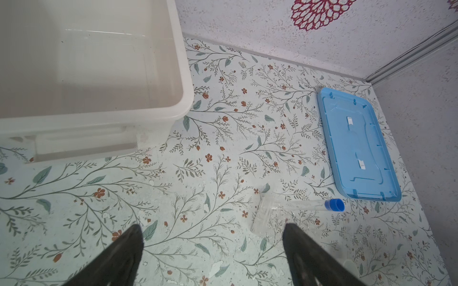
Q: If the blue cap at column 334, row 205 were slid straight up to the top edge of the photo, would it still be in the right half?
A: yes
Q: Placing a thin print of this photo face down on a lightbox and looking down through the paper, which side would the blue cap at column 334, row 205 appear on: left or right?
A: left
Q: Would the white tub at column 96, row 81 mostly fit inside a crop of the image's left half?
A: yes
